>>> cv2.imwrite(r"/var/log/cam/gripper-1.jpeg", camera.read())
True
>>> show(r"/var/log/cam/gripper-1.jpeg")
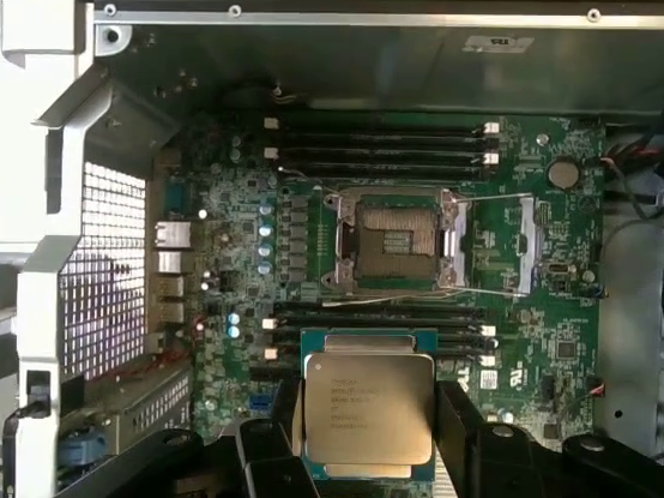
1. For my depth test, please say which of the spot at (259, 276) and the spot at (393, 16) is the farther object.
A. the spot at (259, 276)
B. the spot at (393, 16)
A
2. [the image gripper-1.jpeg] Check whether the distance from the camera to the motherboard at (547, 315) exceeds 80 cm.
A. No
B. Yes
A
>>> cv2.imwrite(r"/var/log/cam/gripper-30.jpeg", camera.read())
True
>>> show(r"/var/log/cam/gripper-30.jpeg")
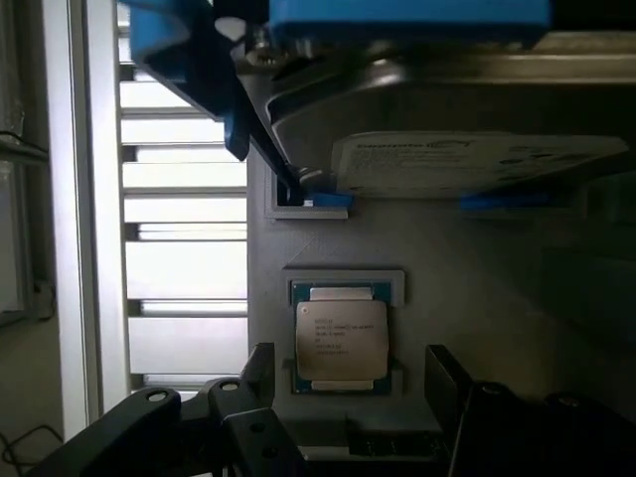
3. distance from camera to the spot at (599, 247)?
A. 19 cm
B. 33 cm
A
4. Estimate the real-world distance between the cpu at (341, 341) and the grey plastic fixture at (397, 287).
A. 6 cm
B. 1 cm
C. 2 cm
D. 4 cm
D
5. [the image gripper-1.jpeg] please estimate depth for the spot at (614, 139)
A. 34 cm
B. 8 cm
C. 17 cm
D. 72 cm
A
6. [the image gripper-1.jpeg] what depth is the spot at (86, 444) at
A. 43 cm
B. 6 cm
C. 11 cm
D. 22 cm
D
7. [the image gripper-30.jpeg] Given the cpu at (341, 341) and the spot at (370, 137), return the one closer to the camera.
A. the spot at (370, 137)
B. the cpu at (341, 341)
A
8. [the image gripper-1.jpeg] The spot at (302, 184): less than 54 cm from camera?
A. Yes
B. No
A
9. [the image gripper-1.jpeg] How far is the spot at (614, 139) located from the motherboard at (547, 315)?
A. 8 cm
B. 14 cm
B
